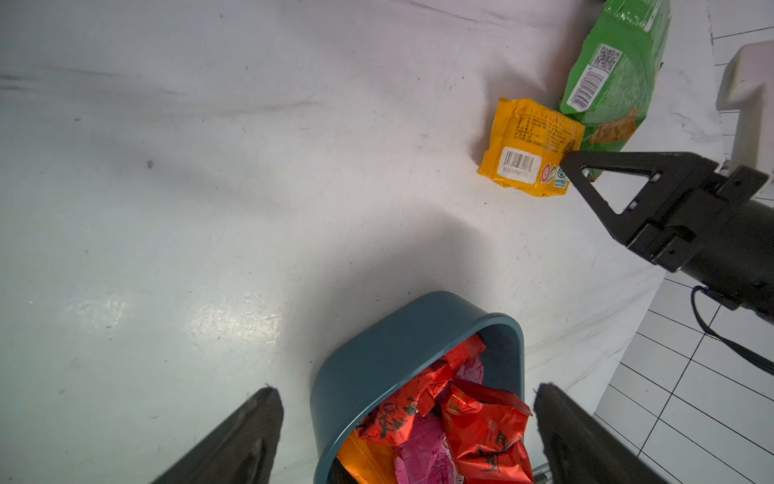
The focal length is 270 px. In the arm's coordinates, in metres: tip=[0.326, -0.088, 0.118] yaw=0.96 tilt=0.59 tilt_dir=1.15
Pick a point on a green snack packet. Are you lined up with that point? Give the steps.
Green snack packet: pixel (611, 81)
Going straight down, the gripper lands at: (309, 277)
Error right in the picture ≈ 0.226 m
Error up in the picture ≈ 0.113 m
Picture right, in the arm's axes = (cos(yaw), sin(yaw)) = (cos(0.96), sin(0.96)) = (0.574, 0.819)
Picture up, in the arm's axes = (-sin(yaw), cos(yaw)) = (-0.819, 0.574)
Move = error right × picture right + error up × picture up = 0.226 × (0.574, 0.819) + 0.113 × (-0.819, 0.574) = (0.037, 0.250) m
Target = tip + move = (0.326, -0.088) + (0.037, 0.250) = (0.363, 0.162) m
Length of the move = √(0.037² + 0.250²) = 0.253 m
Lined up (within 0.02 m)? 0.253 ≥ 0.02, so no
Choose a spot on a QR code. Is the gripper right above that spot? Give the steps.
QR code: pixel (608, 54)
Going straight down, the gripper lands at: (309, 277)
Error right in the picture ≈ 0.223 m
Error up in the picture ≈ 0.131 m
Picture right, in the arm's axes = (cos(yaw), sin(yaw)) = (cos(0.96), sin(0.96)) = (0.574, 0.819)
Picture up, in the arm's axes = (-sin(yaw), cos(yaw)) = (-0.819, 0.574)
Move = error right × picture right + error up × picture up = 0.223 × (0.574, 0.819) + 0.131 × (-0.819, 0.574) = (0.021, 0.258) m
Target = tip + move = (0.326, -0.088) + (0.021, 0.258) = (0.347, 0.170) m
Length of the move = √(0.021² + 0.258²) = 0.259 m
Lined up (within 0.02 m)? 0.259 ≥ 0.02, so no
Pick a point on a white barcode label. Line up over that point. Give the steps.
White barcode label: pixel (520, 163)
Going straight down, the gripper lands at: (309, 277)
Error right in the picture ≈ 0.154 m
Error up in the picture ≈ 0.059 m
Picture right, in the arm's axes = (cos(yaw), sin(yaw)) = (cos(0.96), sin(0.96)) = (0.574, 0.819)
Picture up, in the arm's axes = (-sin(yaw), cos(yaw)) = (-0.819, 0.574)
Move = error right × picture right + error up × picture up = 0.154 × (0.574, 0.819) + 0.059 × (-0.819, 0.574) = (0.040, 0.160) m
Target = tip + move = (0.326, -0.088) + (0.040, 0.160) = (0.366, 0.072) m
Length of the move = √(0.040² + 0.160²) = 0.165 m
Lined up to begin with (within 0.02 m)? 0.165 ≥ 0.02, so no
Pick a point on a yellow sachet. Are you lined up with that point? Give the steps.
Yellow sachet: pixel (536, 135)
Going straight down, the gripper lands at: (309, 277)
Error right in the picture ≈ 0.164 m
Error up in the picture ≈ 0.078 m
Picture right, in the arm's axes = (cos(yaw), sin(yaw)) = (cos(0.96), sin(0.96)) = (0.574, 0.819)
Picture up, in the arm's axes = (-sin(yaw), cos(yaw)) = (-0.819, 0.574)
Move = error right × picture right + error up × picture up = 0.164 × (0.574, 0.819) + 0.078 × (-0.819, 0.574) = (0.030, 0.179) m
Target = tip + move = (0.326, -0.088) + (0.030, 0.179) = (0.356, 0.091) m
Length of the move = √(0.030² + 0.179²) = 0.181 m
Lined up (within 0.02 m)? 0.181 ≥ 0.02, so no
